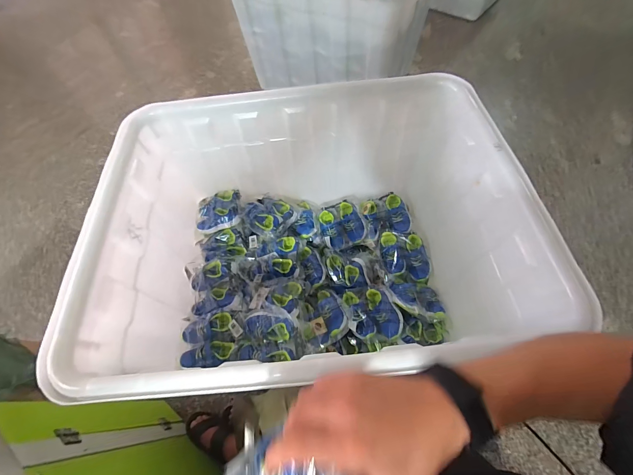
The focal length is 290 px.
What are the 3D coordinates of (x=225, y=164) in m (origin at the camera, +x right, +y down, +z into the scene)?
(-0.310, -0.248, 0.999)

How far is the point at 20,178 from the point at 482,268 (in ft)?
7.504

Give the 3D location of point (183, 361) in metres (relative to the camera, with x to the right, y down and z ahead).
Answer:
(-0.378, 0.352, 0.829)

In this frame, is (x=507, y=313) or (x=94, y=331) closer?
(x=94, y=331)

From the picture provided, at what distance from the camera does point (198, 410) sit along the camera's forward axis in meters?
1.014

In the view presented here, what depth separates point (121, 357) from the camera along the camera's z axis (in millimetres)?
631

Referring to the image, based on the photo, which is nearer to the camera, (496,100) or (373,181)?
(373,181)

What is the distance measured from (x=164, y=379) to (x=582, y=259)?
1586mm

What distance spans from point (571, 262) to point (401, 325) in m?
0.482

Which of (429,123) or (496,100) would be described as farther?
(496,100)

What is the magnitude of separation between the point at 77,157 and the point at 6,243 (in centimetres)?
63.0

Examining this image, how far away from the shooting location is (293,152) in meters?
0.957

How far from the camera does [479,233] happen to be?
2.397 ft

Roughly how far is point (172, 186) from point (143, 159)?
136 mm

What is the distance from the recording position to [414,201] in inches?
42.01

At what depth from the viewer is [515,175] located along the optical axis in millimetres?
614

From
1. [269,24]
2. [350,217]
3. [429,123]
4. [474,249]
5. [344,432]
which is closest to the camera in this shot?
[344,432]

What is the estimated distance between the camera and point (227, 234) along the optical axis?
3.352 feet

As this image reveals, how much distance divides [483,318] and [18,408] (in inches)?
39.05

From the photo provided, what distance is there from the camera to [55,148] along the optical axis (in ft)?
5.820

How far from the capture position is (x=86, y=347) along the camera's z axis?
0.555m

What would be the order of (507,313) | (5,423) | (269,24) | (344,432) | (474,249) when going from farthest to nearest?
(269,24), (474,249), (507,313), (5,423), (344,432)

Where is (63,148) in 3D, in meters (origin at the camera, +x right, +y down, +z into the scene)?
(-1.553, -0.549, 1.793)
